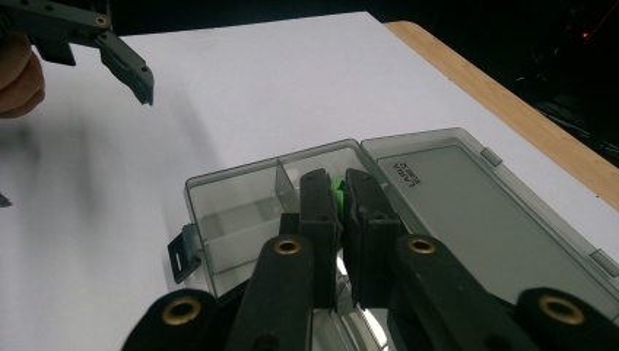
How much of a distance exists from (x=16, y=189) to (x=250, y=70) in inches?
9.40

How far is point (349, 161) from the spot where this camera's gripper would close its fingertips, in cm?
15.1

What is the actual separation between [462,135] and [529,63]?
135.4 cm

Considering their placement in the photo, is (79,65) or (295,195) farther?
(79,65)

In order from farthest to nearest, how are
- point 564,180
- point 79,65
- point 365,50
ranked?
point 365,50, point 79,65, point 564,180

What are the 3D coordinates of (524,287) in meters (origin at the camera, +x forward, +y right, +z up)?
(0.227, 0.156, -0.081)

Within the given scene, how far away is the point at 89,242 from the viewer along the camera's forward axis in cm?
21.5

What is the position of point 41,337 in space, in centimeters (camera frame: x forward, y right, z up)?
(17.6, -14.9, -9.0)

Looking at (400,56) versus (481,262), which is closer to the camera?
(481,262)

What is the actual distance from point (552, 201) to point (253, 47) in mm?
365

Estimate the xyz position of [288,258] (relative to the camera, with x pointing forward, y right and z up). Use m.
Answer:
(0.065, -0.004, -0.017)

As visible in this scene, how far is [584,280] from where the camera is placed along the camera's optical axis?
9.30 inches

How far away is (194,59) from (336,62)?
171mm

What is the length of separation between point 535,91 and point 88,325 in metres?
1.997

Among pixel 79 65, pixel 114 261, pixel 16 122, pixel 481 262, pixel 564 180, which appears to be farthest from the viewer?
pixel 79 65

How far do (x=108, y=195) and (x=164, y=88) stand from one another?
5.45 inches

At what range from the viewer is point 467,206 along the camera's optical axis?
269mm

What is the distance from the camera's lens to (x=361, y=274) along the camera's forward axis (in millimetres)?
77

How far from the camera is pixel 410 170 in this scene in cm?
27.0

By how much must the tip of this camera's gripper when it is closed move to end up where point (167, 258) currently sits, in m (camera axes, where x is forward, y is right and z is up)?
(0.101, -0.105, -0.049)

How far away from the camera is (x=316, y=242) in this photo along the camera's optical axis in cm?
7.6

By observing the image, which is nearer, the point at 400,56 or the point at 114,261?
the point at 114,261

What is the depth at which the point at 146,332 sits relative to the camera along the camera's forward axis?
5.0cm

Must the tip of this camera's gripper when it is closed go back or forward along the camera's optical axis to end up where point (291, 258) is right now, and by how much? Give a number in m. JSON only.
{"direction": "back", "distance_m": 0.047}

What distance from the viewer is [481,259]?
0.237 metres

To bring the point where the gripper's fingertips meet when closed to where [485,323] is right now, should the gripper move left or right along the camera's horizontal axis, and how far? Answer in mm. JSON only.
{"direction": "right", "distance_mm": 18}

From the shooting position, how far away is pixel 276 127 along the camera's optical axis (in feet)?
1.017
